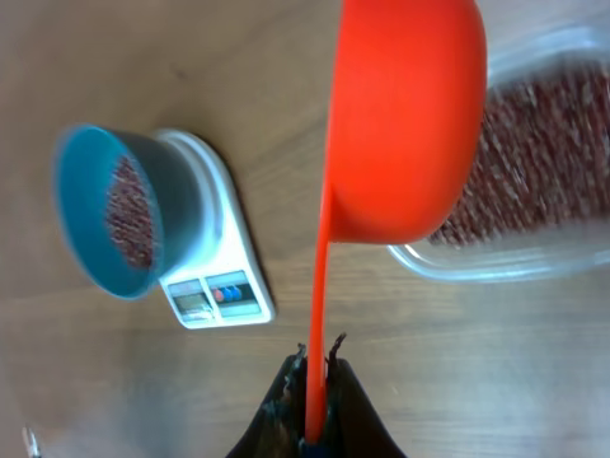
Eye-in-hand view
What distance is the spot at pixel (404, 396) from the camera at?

Around 14.7 in

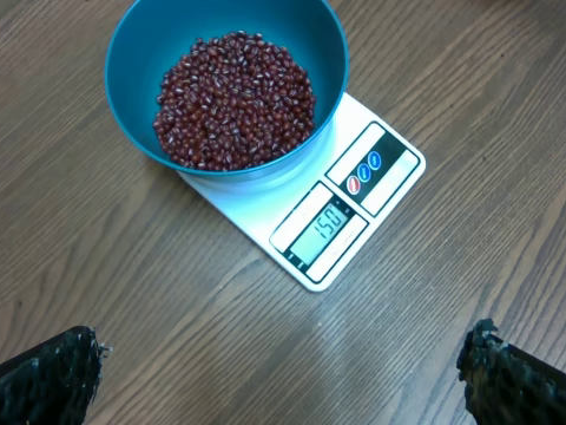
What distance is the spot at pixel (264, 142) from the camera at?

Around 11.7 in

